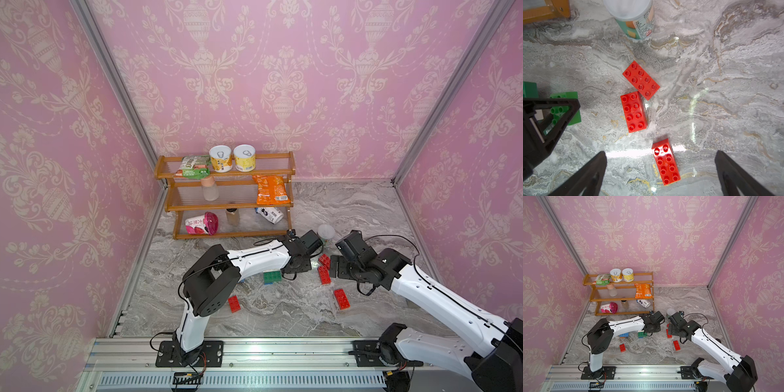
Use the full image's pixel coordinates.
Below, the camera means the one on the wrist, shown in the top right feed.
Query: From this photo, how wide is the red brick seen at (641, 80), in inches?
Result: 1.2
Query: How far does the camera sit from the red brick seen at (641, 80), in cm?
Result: 19.8
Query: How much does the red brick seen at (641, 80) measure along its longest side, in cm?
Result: 6.4
